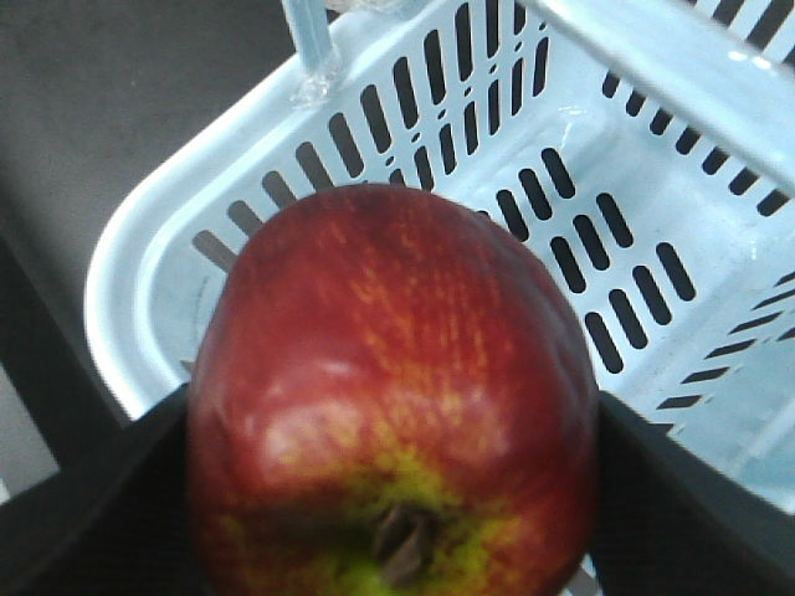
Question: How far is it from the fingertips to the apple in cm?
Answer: 4.3

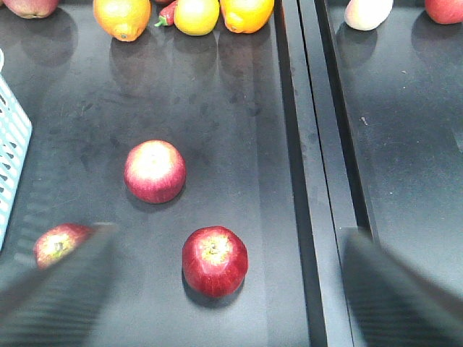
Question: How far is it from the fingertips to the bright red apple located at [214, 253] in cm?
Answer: 26.4

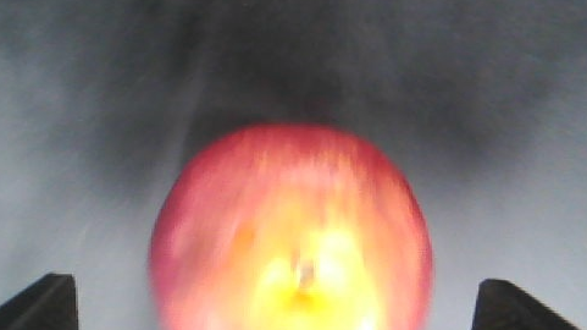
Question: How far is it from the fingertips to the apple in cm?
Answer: 3.2

